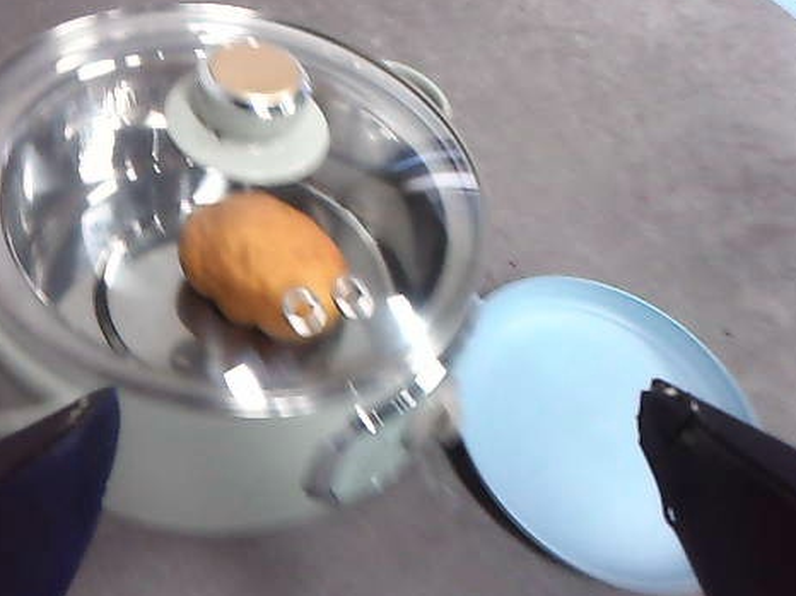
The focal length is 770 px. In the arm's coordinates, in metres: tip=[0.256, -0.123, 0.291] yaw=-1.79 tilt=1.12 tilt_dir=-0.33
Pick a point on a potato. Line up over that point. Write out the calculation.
Potato: at (262, 260)
Spot straight below the gripper: below the image
Gap right in the image ≈ -0.023 m
Gap up in the image ≈ 0.183 m
Image right, in the arm's axes = (cos(yaw), sin(yaw)) = (cos(-1.79), sin(-1.79)) = (-0.217, -0.976)
Image up, in the arm's axes = (-sin(yaw), cos(yaw)) = (0.976, -0.217)
Move = gap right × image right + gap up × image up = -0.023 × (-0.217, -0.976) + 0.183 × (0.976, -0.217) = (0.184, -0.017) m
Goal = tip + move = (0.256, -0.123) + (0.184, -0.017) = (0.440, -0.140) m
Length of the move = √(0.184² + (-0.017)²) = 0.185 m
Lined up before moving (within 0.02 m)? 0.185 ≥ 0.02, so no
